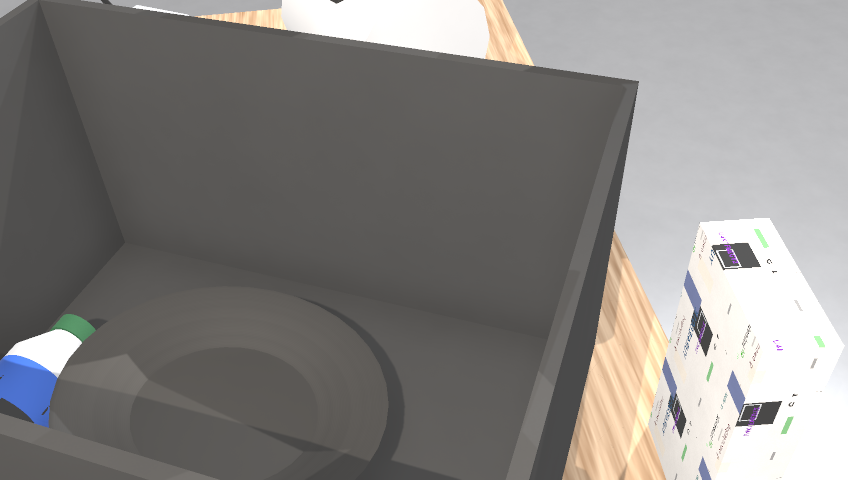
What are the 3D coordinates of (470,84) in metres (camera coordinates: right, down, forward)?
(0.027, -0.091, 0.487)

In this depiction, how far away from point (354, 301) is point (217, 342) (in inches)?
4.53

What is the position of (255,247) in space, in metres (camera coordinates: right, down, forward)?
(-0.131, 0.006, 0.647)

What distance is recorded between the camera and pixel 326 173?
0.571 m

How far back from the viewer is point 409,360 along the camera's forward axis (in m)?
0.595

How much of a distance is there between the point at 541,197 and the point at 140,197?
323mm

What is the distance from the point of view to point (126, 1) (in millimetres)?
2396

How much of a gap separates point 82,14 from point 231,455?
0.993 ft

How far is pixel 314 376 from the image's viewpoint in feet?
1.825

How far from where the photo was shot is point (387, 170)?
21.69 inches

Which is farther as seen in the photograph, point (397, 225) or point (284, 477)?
point (397, 225)

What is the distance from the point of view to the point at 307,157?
22.32 inches

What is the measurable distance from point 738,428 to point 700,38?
1931 millimetres

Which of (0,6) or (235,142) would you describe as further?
(0,6)

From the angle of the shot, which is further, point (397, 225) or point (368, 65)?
point (397, 225)

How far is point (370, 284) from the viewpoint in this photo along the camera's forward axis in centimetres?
63.1

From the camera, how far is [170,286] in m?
0.658

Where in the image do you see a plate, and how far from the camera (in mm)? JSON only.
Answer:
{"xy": [228, 387], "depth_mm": 541}
